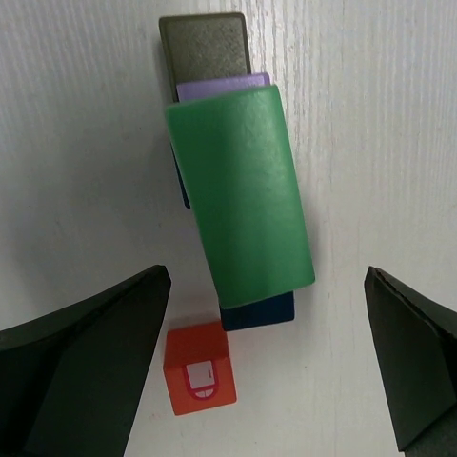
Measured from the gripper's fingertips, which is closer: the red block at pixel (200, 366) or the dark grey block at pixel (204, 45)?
red block
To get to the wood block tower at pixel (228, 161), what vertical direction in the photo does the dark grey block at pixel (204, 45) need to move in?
down
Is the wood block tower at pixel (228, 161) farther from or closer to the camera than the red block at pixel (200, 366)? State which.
closer
